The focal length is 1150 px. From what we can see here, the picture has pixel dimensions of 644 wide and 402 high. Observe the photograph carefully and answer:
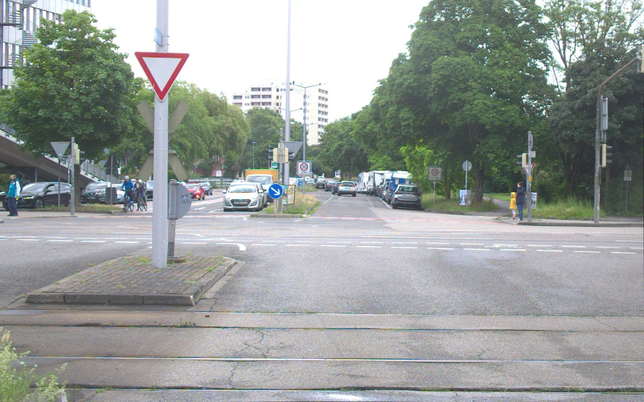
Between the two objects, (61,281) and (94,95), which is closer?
(61,281)

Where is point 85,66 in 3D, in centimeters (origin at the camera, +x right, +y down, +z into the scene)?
(-1046, -580, 5120)

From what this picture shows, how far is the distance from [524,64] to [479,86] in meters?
5.25

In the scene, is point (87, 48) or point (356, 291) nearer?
point (356, 291)

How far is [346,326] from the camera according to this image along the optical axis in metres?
12.1

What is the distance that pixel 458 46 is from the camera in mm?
65879

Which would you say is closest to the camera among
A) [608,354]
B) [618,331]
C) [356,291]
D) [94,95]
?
[608,354]

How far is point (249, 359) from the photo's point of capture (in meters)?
9.85

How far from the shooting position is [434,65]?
2622 inches

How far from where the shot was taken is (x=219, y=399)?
26.2 feet

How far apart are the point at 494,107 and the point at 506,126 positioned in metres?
7.80

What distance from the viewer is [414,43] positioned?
71.9m

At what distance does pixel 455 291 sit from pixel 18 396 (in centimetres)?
904

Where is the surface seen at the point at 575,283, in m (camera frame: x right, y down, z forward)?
(3.65, 1.23, 16.41)

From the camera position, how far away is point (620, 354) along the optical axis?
10460 millimetres

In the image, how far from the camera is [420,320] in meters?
12.9

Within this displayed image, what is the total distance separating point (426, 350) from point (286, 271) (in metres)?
7.45

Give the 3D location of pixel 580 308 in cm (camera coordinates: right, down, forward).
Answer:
(316, 134, 1396)

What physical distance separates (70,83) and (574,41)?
106 ft

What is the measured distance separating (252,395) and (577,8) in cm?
5892

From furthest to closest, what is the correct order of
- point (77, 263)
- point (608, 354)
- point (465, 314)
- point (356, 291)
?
point (77, 263) > point (356, 291) > point (465, 314) > point (608, 354)

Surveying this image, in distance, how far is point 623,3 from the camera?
67332mm

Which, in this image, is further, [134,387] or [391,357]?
[391,357]
